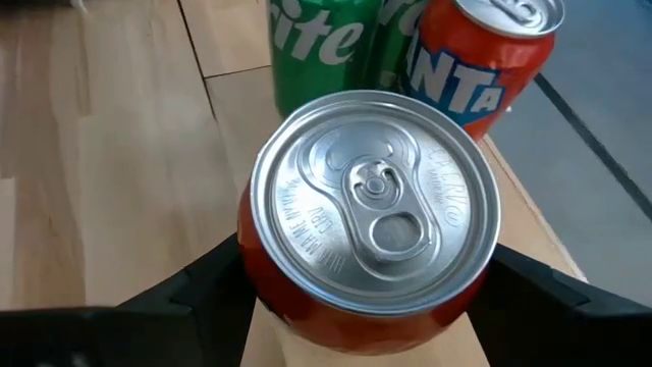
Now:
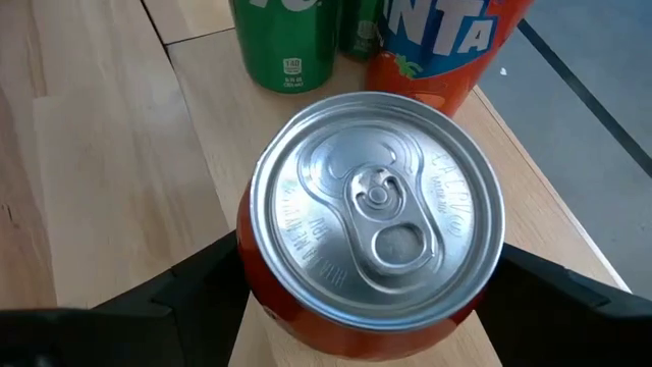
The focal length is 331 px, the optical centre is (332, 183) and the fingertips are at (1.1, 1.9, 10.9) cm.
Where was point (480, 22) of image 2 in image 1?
[491, 90]
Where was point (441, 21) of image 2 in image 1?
[457, 86]
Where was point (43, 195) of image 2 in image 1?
[79, 207]
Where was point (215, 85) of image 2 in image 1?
[248, 118]
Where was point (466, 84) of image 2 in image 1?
[476, 135]
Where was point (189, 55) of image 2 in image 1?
[226, 88]
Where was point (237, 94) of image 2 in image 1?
[268, 126]
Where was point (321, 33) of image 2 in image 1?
[349, 82]
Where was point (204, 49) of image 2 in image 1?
[240, 83]
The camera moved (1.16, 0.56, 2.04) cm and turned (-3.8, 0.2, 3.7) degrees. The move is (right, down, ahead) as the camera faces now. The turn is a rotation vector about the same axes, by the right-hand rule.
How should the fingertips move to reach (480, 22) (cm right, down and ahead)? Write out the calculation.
Same point in image 1: (491, 90)
Lens distortion: small
With the camera's turn undone = (491, 90) rotated by (3.8, -0.2, -3.7) degrees = (486, 56)
Disparity in y = 56 - 22 = 34 px
Pixels from centre = 56 - 183 = -127 px
Depth = (focal length * move down - pixels from centre * move ahead) / disparity = (331 * 0.56 - (-127) * 2.04) / 34 = (185.36 - (-259.08)) / 34 = 444.44 / 34 = 13.1 cm
Right of the camera = (x - centre x) * depth / focal length = (480 - 332) * 13.1 / 331 = 5.9 cm
Down from the camera = (y - centre y) * depth / focal length = (22 - 183) * 13.1 / 331 = -6.4 cm
From the fingertips = (right, down, depth) - fingertips = (5.9, -6.4, 13.1) - (1.1, 1.9, 10.9) = (4.8, -8.3, 2.2) cm
Is that point where the fingertips would close? no
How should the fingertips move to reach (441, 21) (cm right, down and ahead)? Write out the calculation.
Same point in image 1: (457, 86)
Lens distortion: small
With the camera's turn undone = (457, 86) rotated by (3.8, -0.2, -3.7) degrees = (451, 54)
Disparity in y = 54 - 21 = 33 px
Pixels from centre = 54 - 183 = -129 px
Depth = (focal length * move down - pixels from centre * move ahead) / disparity = (331 * 0.56 - (-129) * 2.04) / 33 = (185.36 - (-263.16)) / 33 = 448.52 / 33 = 13.6 cm
Right of the camera = (x - centre x) * depth / focal length = (441 - 332) * 13.6 / 331 = 4.5 cm
Down from the camera = (y - centre y) * depth / focal length = (21 - 183) * 13.6 / 331 = -6.7 cm
From the fingertips = (right, down, depth) - fingertips = (4.5, -6.7, 13.6) - (1.1, 1.9, 10.9) = (3.4, -8.6, 2.7) cm
Is that point where the fingertips would close? no
